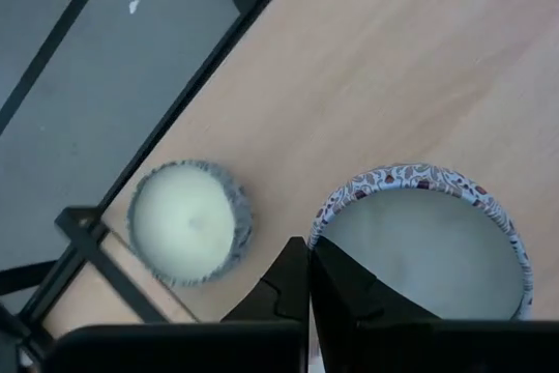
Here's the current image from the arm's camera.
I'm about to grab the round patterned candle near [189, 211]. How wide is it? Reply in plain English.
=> The real width of the round patterned candle near [189, 211] is roughly 0.062 m.
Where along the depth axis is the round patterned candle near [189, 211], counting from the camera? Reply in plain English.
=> From the viewpoint of this photo, the round patterned candle near [189, 211] is 0.160 m away.
